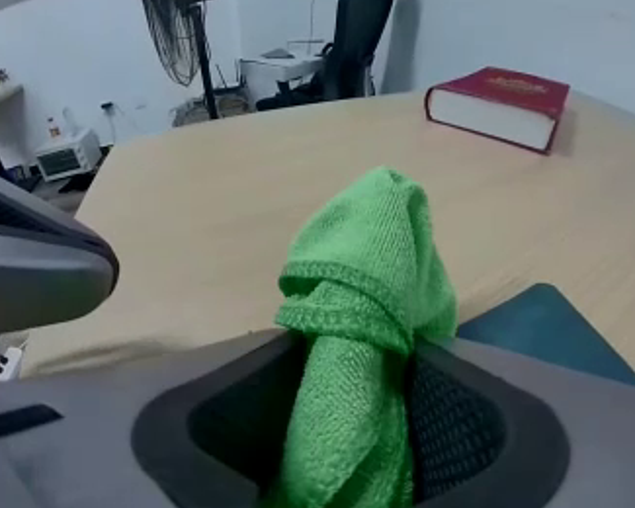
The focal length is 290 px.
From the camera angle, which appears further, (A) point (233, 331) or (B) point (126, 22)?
(B) point (126, 22)

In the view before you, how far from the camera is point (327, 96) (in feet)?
4.087

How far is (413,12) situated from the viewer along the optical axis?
3.446 feet

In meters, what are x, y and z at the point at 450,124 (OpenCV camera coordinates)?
(0.176, -0.169, 0.343)

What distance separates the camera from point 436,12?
93.0 cm

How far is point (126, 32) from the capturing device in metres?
1.608

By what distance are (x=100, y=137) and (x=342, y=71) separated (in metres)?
2.134

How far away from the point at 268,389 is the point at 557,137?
0.456 m

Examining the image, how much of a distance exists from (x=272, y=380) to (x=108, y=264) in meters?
0.075

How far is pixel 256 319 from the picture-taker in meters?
0.166

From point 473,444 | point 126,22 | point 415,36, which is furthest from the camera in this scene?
point 126,22

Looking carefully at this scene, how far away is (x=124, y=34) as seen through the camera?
1.614 meters

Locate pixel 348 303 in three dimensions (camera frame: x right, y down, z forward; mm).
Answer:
(9, 14, 86)

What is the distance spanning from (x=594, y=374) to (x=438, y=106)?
0.354 metres

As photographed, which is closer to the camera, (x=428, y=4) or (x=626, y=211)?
(x=626, y=211)

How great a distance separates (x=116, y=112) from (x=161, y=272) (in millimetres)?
2598

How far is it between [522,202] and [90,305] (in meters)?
0.295

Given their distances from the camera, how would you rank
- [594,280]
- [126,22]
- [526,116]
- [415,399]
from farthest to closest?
[126,22] → [526,116] → [594,280] → [415,399]

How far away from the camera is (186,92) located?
2.033m

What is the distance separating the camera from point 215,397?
0.066 m

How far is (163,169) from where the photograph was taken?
30.4 cm

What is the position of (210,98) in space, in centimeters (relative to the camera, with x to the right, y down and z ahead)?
(-48.3, -65.0, 114.5)
